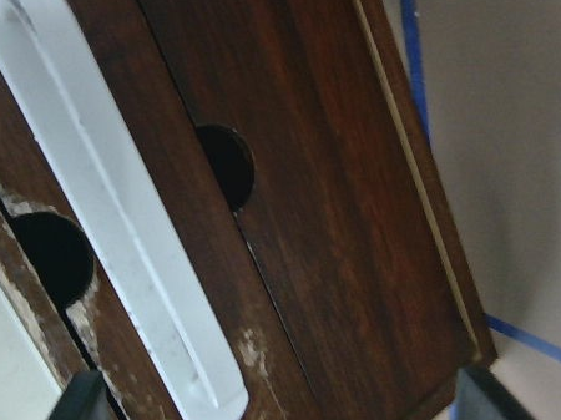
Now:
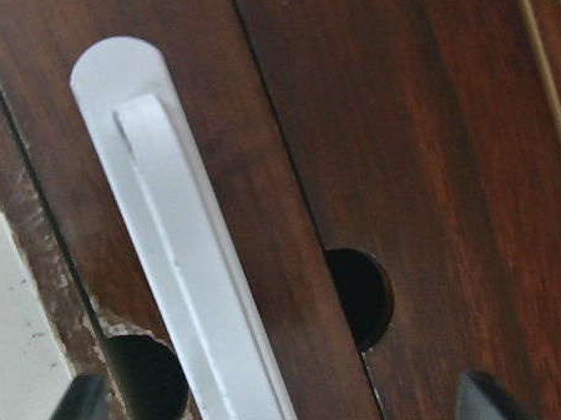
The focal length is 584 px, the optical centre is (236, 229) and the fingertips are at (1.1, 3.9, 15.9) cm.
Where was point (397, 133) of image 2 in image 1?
[242, 25]
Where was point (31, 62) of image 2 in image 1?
out of view
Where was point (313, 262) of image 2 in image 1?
[187, 137]
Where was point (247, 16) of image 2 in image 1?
out of view
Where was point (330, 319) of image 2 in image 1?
[207, 186]
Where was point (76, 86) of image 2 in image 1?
out of view
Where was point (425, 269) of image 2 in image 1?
[275, 140]
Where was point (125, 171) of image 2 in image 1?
[17, 53]
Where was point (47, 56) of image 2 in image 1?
out of view
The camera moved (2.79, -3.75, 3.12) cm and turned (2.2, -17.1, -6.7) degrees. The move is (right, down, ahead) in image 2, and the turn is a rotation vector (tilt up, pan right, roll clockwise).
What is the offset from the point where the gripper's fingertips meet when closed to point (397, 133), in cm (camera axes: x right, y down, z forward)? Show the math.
Match in image 1: (242, 25)
Lens distortion: small
With the camera's turn undone = (242, 25) rotated by (-2.2, 17.1, 6.7) degrees = (445, 52)
Parallax in y = 52 - 133 = -81 px
Pixels from centre = 52 - 229 = -177 px
Depth = (focal length * move down - pixels from centre * move ahead) / parallax = (584 * (-3.75) - (-177) * 3.12) / (-81) = (-2190 - (-552.24)) / (-81) = -1637.76 / (-81) = 20.2 cm
Right of the camera = (x - centre x) * depth / focal length = (397 - 236) * 20.2 / 584 = 5.6 cm
Down from the camera = (y - centre y) * depth / focal length = (133 - 229) * 20.2 / 584 = -3.3 cm
From the fingertips = (right, down, depth) - fingertips = (5.6, -3.3, 20.2) - (1.1, 3.9, 15.9) = (4.5, -7.2, 4.3) cm
Between the fingers? no
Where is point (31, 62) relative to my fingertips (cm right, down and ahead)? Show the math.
Match in image 1: out of view, so can't triangulate
Depth ≈ 18.0 cm
Right of the camera = (x - centre x) * depth / focal length = (31 - 236) * 18.0 / 584 = -6.3 cm
Down from the camera = (y - centre y) * depth / focal length = (62 - 229) * 18.0 / 584 = -5.1 cm
From the fingertips = (right, down, depth) - fingertips = (-6.3, -5.1, 18.0) - (1.1, 3.9, 15.9) = (-7.4, -9.0, 2.1) cm
Between the fingers? no
